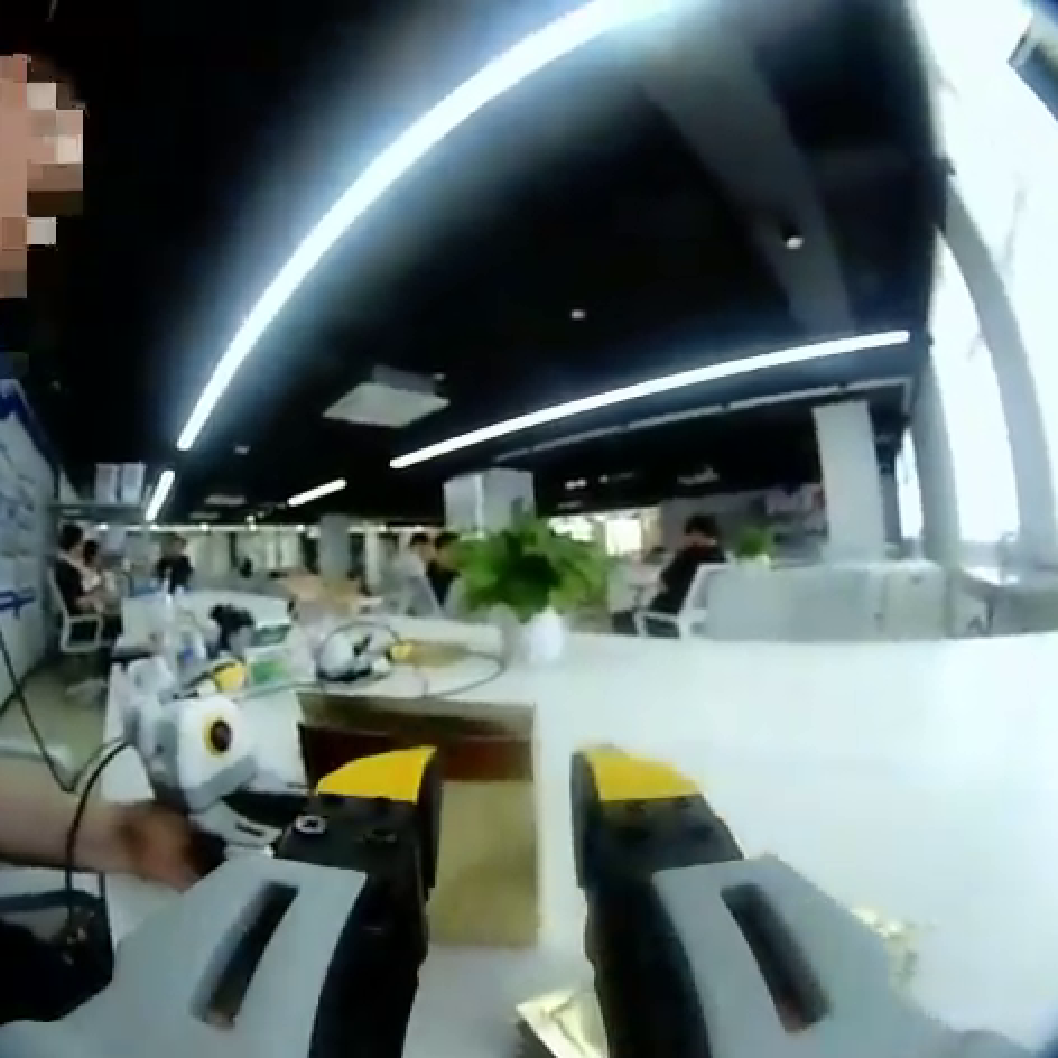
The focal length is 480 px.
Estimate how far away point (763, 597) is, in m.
1.13
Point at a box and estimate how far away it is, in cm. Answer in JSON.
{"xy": [489, 861], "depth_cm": 20.7}
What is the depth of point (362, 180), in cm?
146.8
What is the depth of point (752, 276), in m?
2.58
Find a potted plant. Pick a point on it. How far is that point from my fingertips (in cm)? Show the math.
Where the fingertips would meet: at (539, 733), depth ≈ 12.8 cm
Potted plant: at (530, 572), depth ≈ 95.9 cm
Ahead = object depth - fingertip depth = 95.9 - 12.8 = 83.1 cm
Right of the fingertips ≈ 5.1 cm
Down from the fingertips ≈ 1.2 cm
Total distance = √(ahead² + right² + down²) = √(83.1² + 5.1² + 1.2²) = 83.3 cm
